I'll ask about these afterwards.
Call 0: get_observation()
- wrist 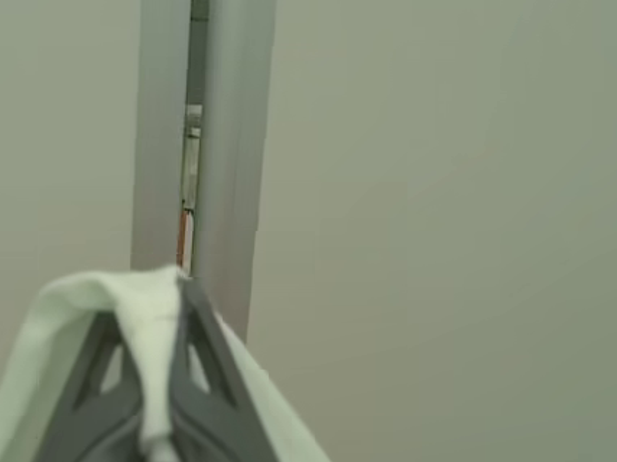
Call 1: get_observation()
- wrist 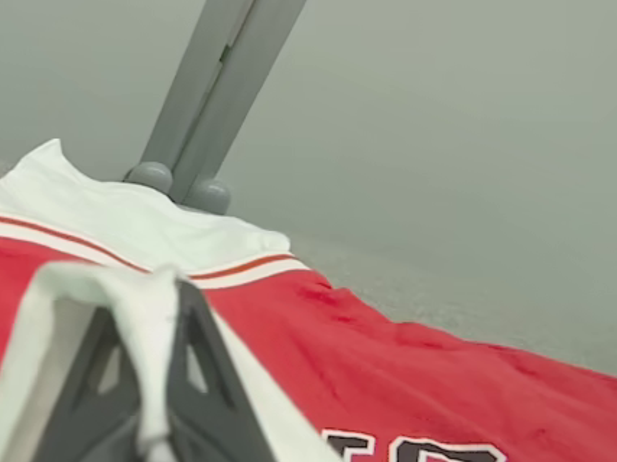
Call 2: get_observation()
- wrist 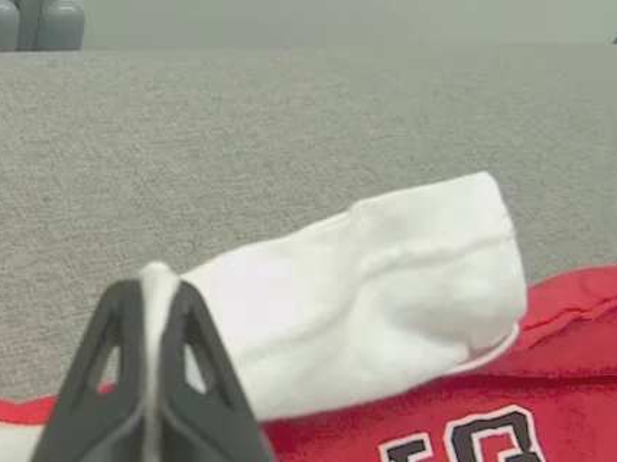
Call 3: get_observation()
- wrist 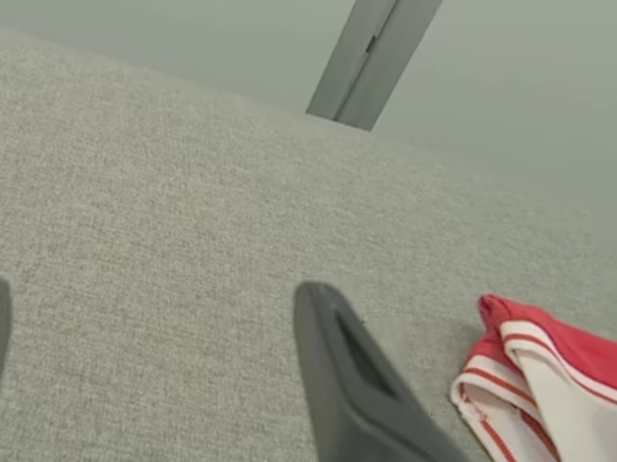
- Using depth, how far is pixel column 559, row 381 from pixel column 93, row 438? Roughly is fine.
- 6 inches
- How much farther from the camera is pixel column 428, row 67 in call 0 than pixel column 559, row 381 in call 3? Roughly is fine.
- 10 inches
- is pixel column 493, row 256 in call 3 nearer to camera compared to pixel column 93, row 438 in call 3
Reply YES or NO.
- NO
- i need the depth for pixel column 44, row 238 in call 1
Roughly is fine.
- 9 inches
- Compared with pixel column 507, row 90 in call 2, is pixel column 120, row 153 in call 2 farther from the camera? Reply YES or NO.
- NO
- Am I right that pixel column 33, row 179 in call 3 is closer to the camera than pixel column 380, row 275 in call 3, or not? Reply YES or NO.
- YES
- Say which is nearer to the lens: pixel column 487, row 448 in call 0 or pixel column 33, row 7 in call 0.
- Pixel column 33, row 7 in call 0
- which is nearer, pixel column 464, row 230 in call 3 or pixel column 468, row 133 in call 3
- Pixel column 464, row 230 in call 3
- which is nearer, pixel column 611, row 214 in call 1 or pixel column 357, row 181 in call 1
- Pixel column 357, row 181 in call 1
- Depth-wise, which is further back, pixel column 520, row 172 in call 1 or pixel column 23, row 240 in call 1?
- Pixel column 520, row 172 in call 1
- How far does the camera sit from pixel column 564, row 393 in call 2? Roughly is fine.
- 11 inches
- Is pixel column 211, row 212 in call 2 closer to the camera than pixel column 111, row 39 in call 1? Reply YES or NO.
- YES
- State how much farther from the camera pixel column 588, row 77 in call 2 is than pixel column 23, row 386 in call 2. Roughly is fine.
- 14 inches
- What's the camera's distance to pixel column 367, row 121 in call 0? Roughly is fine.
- 19 inches
